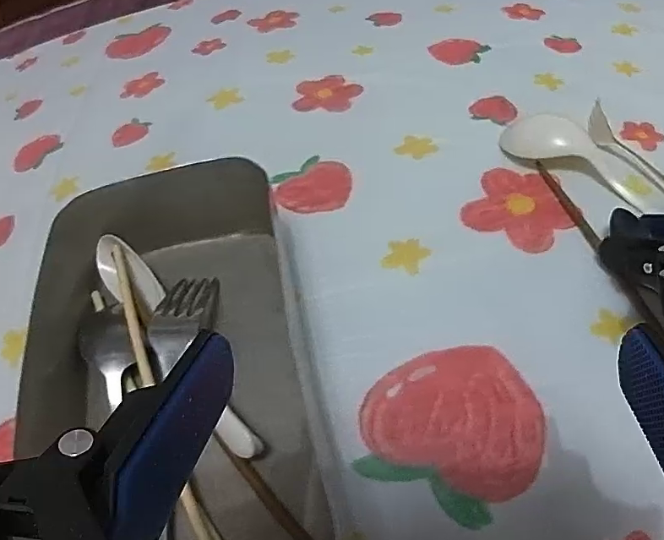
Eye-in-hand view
how far is it the spot at pixel (x=257, y=60) to the spot at pixel (x=485, y=73)
(Unit: centimeters)
20.5cm

How far is the spot at pixel (x=311, y=220) from the spot at pixel (x=289, y=526) (centimeters)?
17.1cm

How far is the spot at pixel (x=311, y=220) from me, looking through this camera (centimeters)?
30.1cm

Distance to the spot at pixel (x=485, y=73) exceeds distance to the spot at pixel (x=337, y=311) by how much (centimeters)?
12.2cm

